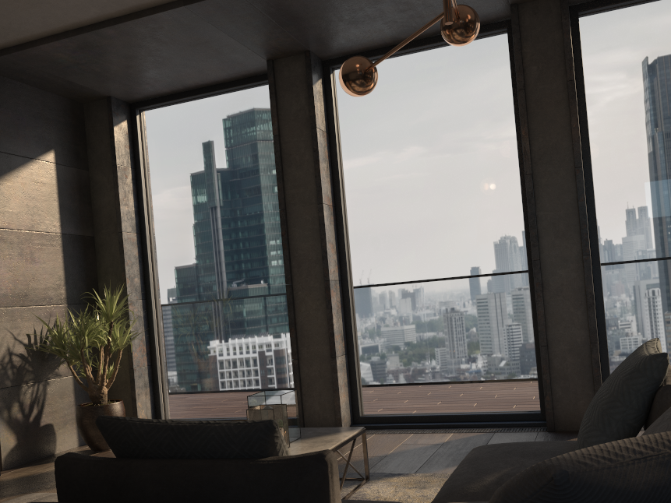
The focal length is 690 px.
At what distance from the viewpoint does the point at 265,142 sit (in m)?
5.93

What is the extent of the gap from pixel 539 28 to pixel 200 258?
331cm

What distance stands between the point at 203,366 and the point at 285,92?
246 cm

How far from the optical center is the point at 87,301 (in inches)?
238

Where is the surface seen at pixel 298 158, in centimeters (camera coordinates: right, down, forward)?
(-30, -73, 552)

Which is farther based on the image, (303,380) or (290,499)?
(303,380)

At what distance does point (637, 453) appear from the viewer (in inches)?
52.3

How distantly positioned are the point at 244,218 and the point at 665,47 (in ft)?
11.3

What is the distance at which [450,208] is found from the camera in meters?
5.33

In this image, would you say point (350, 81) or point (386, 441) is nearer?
point (350, 81)

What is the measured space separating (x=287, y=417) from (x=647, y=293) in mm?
2812

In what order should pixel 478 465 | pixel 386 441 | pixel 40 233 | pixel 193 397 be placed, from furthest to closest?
pixel 193 397, pixel 40 233, pixel 386 441, pixel 478 465

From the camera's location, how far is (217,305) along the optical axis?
6.05 metres

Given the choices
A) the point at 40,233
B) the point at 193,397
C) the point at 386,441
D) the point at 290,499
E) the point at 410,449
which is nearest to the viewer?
the point at 290,499

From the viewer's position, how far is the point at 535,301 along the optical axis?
503cm

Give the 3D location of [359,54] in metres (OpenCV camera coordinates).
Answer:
(0.19, -1.57, 5.61)

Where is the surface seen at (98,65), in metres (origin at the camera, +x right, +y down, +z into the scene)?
(-1.82, -1.43, 5.42)

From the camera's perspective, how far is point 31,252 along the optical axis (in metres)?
5.51

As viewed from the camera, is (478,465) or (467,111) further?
(467,111)

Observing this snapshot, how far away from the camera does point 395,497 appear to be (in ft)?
11.1

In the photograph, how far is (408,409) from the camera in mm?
5387

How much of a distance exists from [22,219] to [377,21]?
123 inches

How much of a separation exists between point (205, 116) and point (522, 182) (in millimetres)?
2816
